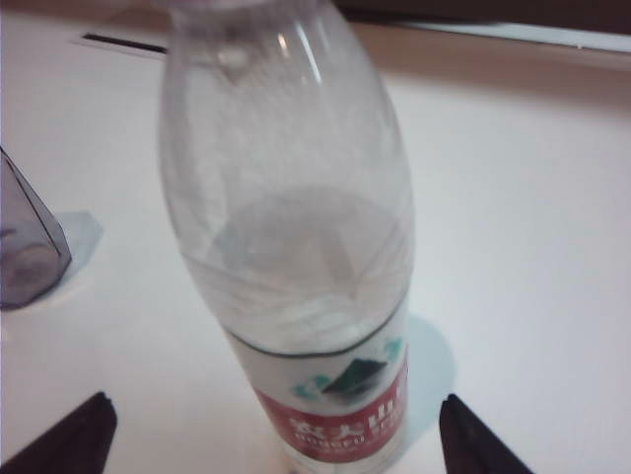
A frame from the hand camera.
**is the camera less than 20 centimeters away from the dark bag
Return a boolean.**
I don't see the dark bag anywhere in the frame.

